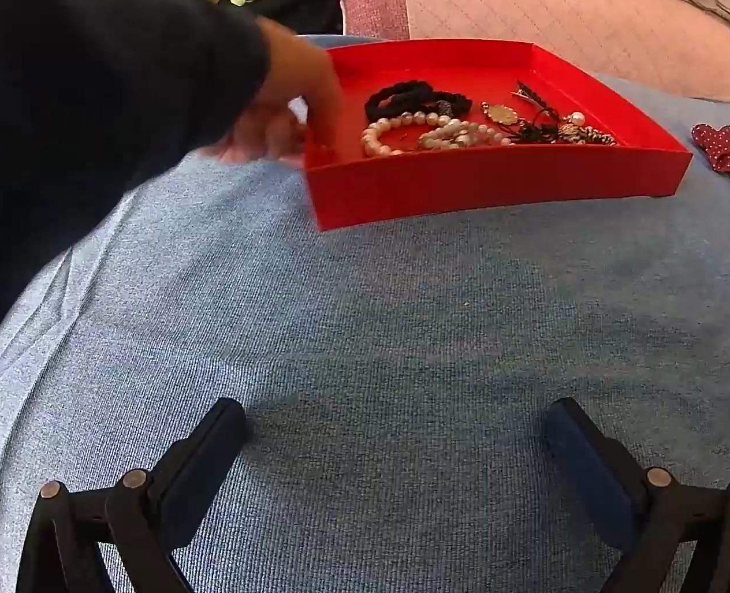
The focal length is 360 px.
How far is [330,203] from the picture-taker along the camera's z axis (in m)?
0.153

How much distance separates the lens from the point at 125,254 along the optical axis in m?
0.172

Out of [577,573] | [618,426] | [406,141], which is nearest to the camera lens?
[577,573]

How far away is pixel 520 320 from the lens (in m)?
0.124

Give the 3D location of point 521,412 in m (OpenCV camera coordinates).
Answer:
(0.050, 0.038, 0.102)

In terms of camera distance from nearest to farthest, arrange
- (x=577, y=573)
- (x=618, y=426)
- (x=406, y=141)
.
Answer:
(x=577, y=573) → (x=618, y=426) → (x=406, y=141)

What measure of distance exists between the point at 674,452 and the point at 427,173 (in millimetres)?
150

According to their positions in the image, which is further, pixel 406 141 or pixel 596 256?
pixel 406 141

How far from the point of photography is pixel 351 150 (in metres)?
0.204

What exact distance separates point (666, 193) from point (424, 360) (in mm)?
201

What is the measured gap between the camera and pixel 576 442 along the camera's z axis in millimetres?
77

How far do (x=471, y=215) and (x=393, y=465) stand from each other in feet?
0.390

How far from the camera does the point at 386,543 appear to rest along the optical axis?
3.25 inches

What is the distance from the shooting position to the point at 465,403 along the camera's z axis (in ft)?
0.351

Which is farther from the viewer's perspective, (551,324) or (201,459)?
(551,324)

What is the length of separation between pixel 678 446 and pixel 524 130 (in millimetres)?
204

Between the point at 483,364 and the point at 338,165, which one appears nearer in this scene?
the point at 483,364

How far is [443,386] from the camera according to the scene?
0.367 ft

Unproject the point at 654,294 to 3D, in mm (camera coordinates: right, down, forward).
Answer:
(131, -1, 123)

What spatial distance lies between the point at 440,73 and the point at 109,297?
0.330m

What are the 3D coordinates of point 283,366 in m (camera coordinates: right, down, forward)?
(-0.029, 0.025, 0.123)

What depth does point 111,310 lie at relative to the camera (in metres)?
0.148

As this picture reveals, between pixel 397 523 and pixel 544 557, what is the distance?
45mm
